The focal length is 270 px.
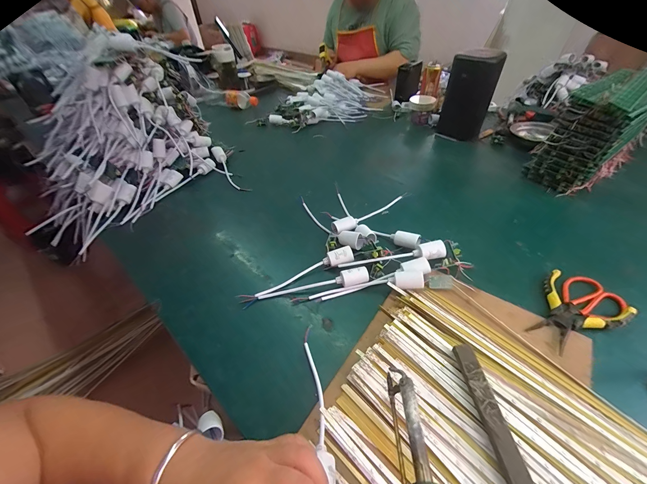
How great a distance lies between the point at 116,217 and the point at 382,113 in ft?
2.86

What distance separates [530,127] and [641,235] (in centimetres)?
40.2

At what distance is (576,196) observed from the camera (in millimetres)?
595

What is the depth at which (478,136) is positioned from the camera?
804 mm

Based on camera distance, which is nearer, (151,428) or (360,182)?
(151,428)

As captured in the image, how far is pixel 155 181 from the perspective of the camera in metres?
0.69

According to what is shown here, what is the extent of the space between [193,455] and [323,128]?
2.952 ft

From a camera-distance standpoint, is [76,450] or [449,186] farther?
[449,186]

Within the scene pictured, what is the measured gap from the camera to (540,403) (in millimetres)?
300

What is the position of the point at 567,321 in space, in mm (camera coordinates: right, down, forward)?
(344, 113, 385)

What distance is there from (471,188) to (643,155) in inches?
16.99

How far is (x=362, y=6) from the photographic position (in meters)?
1.02

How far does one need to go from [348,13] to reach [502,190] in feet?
3.65

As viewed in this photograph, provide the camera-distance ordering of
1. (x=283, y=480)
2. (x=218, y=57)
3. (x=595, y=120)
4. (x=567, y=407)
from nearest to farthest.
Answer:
1. (x=283, y=480)
2. (x=567, y=407)
3. (x=595, y=120)
4. (x=218, y=57)

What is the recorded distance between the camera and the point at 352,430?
0.31m

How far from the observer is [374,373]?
13.40 inches

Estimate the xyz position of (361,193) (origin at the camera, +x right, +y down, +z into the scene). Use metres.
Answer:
(0.090, -0.114, 0.644)

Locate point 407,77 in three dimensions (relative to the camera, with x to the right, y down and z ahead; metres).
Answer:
(0.300, -0.593, 0.979)

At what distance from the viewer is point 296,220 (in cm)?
56.4

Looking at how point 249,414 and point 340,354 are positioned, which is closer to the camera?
point 249,414

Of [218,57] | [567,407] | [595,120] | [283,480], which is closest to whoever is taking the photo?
[283,480]

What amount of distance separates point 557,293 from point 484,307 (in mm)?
111

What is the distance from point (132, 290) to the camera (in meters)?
1.57
